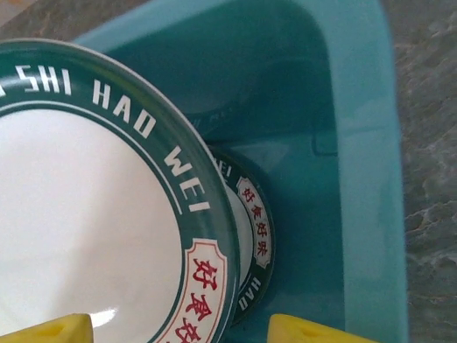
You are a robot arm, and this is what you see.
Destination is the teal plastic bin near (x=283, y=80). Moving the plate near (x=251, y=209) there: closer to the camera or farther from the camera?
closer

gripper too close to the teal plastic bin near (x=283, y=80). which way should it move sideways, left or right?
left

Assuming the plate near (x=251, y=209) stays put, should the teal plastic bin near (x=283, y=80) be carried down or up in the picture to reach it?
down

Which side of the plate near (x=251, y=209) are the jaws on in the picture, left or right?
left

